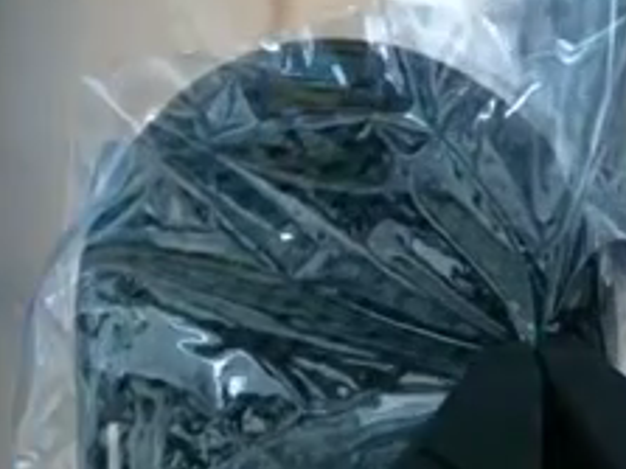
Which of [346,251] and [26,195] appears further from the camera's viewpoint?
[26,195]

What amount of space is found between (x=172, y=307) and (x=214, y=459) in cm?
2.0

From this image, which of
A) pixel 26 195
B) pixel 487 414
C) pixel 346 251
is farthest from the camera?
pixel 26 195

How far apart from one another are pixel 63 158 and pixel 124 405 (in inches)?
3.99

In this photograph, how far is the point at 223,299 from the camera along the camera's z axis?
0.121 m

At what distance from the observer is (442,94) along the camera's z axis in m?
0.117

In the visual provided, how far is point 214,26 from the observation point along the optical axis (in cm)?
20.4

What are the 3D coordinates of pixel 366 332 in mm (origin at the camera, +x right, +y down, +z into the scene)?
(7, 12, 115)

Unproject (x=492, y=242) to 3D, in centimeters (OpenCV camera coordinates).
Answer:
(2.3, 0.1, 11.2)

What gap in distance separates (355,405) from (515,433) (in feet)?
0.129

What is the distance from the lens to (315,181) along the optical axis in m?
0.119

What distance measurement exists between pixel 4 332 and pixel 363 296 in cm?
12.0

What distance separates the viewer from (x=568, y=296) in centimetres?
11.1

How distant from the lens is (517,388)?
0.087 m

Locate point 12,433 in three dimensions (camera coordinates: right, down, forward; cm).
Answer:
(-6.3, 4.2, 20.7)

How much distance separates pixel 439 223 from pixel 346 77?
0.91 inches

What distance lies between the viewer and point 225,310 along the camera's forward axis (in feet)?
0.395

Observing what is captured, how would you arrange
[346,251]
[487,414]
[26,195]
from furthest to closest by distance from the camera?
[26,195]
[346,251]
[487,414]

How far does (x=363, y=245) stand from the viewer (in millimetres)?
116

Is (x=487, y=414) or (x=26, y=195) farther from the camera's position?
(x=26, y=195)

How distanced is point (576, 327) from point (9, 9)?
0.535 ft

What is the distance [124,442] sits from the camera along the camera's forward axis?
0.122 m
